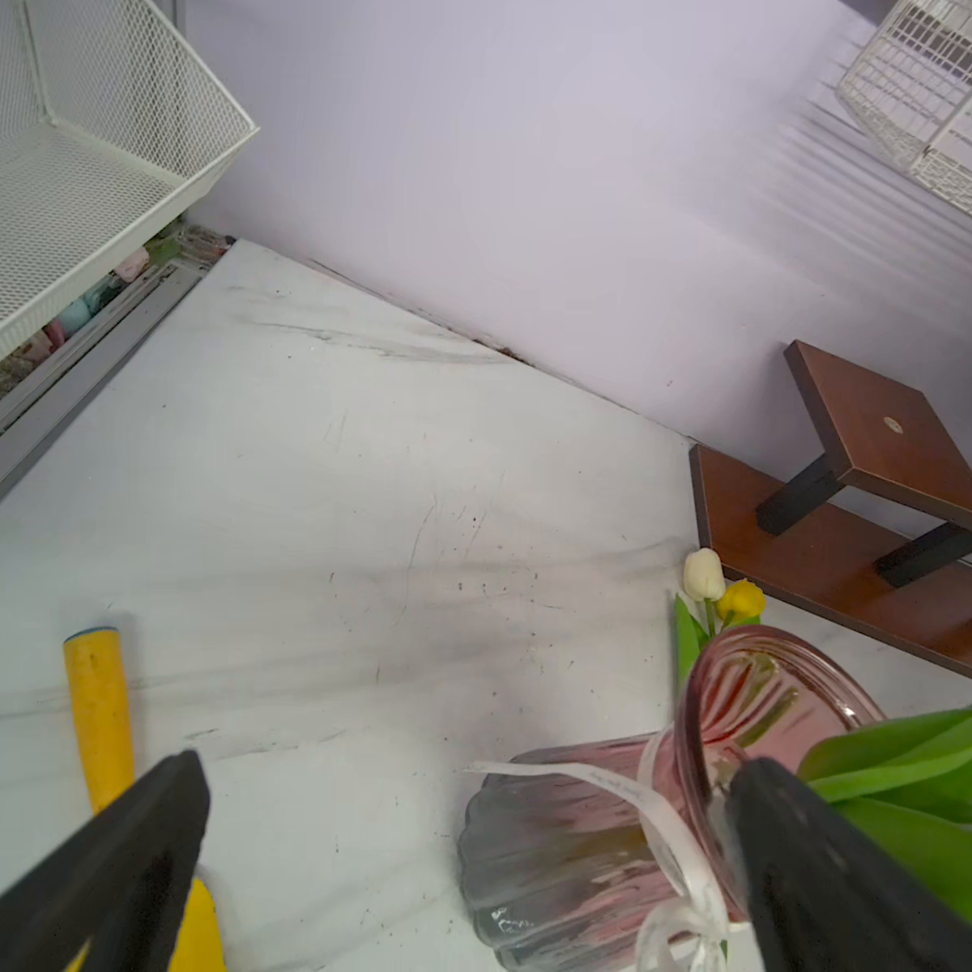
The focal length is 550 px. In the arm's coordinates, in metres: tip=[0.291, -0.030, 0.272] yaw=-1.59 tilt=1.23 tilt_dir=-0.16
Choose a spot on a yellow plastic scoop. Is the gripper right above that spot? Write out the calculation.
Yellow plastic scoop: pixel (95, 673)
Where the gripper would land: (288, 929)
Error right in the image ≈ -0.121 m
Error up in the image ≈ 0.092 m
Image right, in the arm's axes = (cos(yaw), sin(yaw)) = (cos(-1.59), sin(-1.59)) = (-0.019, -1.000)
Image up, in the arm's axes = (-sin(yaw), cos(yaw)) = (1.000, -0.019)
Move = error right × image right + error up × image up = -0.121 × (-0.019, -1.000) + 0.092 × (1.000, -0.019) = (0.094, 0.119) m
Goal = tip + move = (0.291, -0.030) + (0.094, 0.119) = (0.385, 0.089) m
Distance to move = √(0.094² + 0.119²) = 0.152 m
Lined up (within 0.02 m)? 0.152 ≥ 0.02, so no
